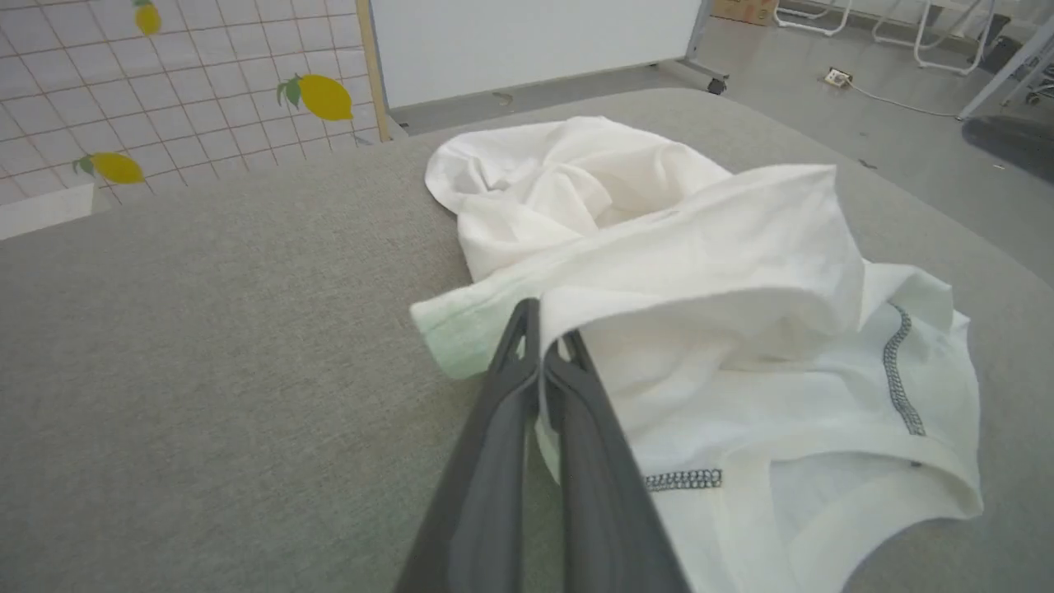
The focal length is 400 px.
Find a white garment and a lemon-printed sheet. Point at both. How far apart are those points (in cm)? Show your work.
White garment: at (777, 347), depth ≈ 18.1 cm
Lemon-printed sheet: at (170, 93), depth ≈ 59.8 cm
Offset across the image ≈ 74.2 cm
Depth offset = 59.8 - 18.1 = 41.7 cm
Total distance = sqrt(offset across the image^2 + depth offset^2) = sqrt(74.2^2 + 41.7^2) = 85.1 cm
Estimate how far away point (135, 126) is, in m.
0.60
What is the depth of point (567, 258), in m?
0.14
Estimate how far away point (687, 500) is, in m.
0.15
